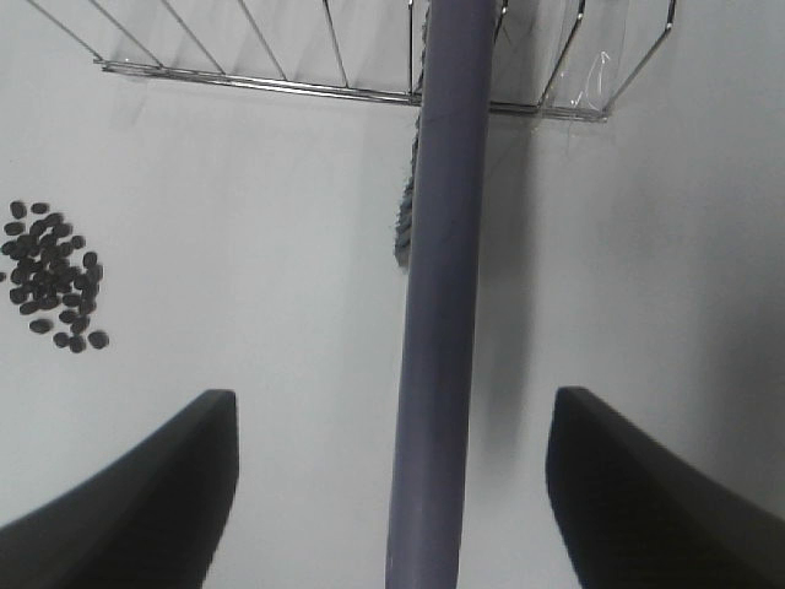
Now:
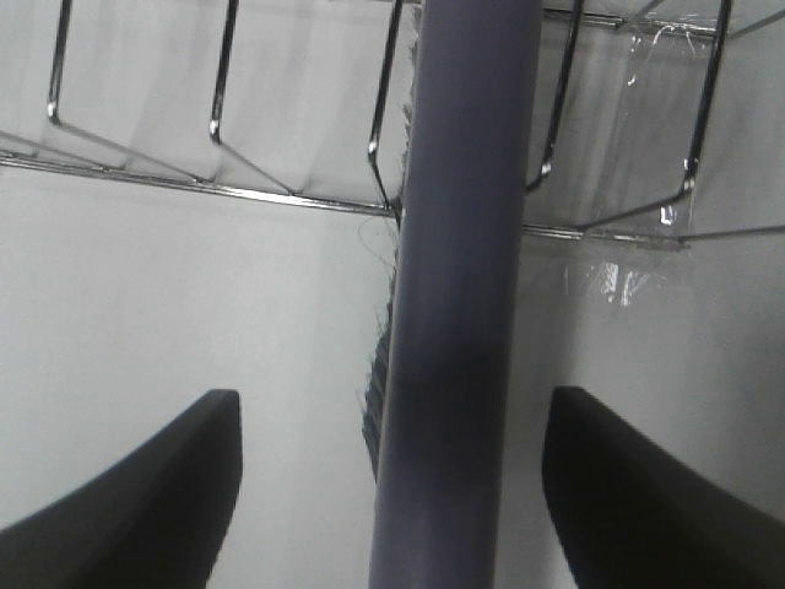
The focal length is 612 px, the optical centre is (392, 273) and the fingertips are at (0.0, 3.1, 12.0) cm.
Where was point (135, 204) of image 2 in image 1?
[237, 101]
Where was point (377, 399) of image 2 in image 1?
[404, 231]
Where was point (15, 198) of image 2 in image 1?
[155, 105]
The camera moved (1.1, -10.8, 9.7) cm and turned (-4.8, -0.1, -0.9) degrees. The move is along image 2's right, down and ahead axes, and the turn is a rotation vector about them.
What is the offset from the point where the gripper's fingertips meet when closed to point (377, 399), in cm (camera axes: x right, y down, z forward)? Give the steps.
In image 1: (404, 231)
Lens distortion: small
With the camera's turn undone = (404, 231) rotated by (4.8, 0.1, 0.9) degrees = (406, 179)
Disparity in y = 179 − 399 = -220 px
Pixels from centre = 179 − 273 = -94 px
Depth = (focal length × move down − pixels from centre × move ahead) / disparity = (612 × (-10.8) − (-94) × 9.7) / (-220) = (-6609.6 − (-911.8)) / (-220) = -5697.8 / (-220) = 25.9 cm
Right of the camera = (x − centre x) × depth / focal length = (377 − 392) × 25.9 / 612 = -0.6 cm
Down from the camera = (y − centre y) × depth / focal length = (399 − 273) × 25.9 / 612 = 5.3 cm
Offset = (right, down, depth) − fingertips = (-0.6, 5.3, 25.9) − (0.0, 3.1, 12.0) = (-0.6, 2.2, 13.9) cm
Between the fingers? no
